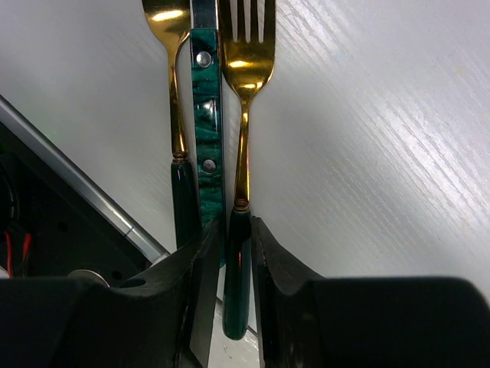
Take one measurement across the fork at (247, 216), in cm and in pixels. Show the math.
Physical size ≈ 15.2 cm
Edges: (247, 41), (247, 324)
Size in the image = 324 - 41 = 283 px
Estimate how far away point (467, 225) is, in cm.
14.3
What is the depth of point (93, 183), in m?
0.17
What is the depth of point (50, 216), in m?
0.17
